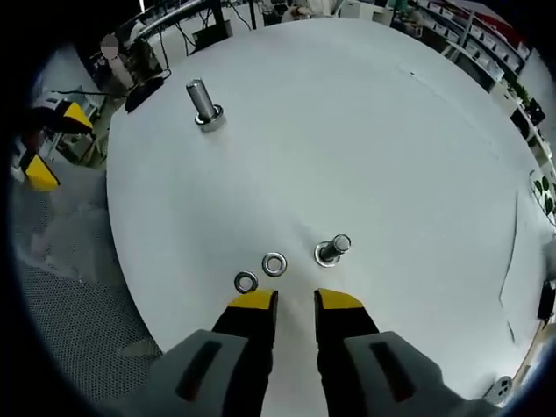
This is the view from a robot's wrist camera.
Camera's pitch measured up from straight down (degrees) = 21
